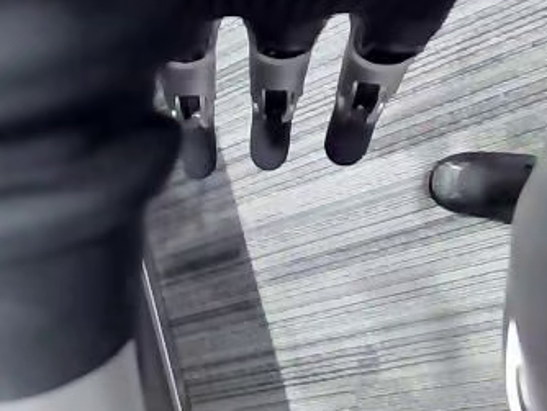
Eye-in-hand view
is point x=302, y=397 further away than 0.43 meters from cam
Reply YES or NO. YES
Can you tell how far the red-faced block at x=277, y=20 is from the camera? not in frame
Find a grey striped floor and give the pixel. x=388, y=310
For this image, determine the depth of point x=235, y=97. 0.635 meters
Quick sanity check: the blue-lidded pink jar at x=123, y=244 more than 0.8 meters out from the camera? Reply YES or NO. no blue-lidded pink jar in view
